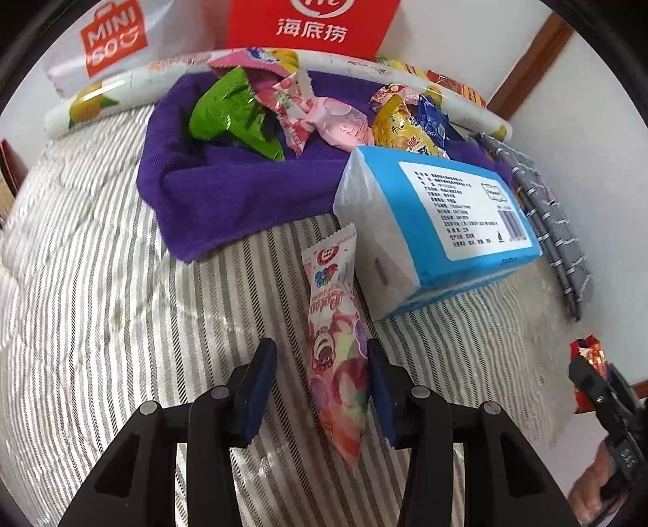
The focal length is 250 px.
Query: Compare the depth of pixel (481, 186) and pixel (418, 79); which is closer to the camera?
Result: pixel (481, 186)
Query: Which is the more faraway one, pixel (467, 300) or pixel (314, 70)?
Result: pixel (314, 70)
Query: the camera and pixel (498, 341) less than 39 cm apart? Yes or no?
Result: yes
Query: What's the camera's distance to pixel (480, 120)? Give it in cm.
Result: 33.7
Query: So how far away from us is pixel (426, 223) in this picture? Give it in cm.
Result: 10.7
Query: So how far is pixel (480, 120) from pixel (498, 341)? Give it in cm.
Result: 44.3
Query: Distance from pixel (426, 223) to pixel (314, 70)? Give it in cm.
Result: 26.7
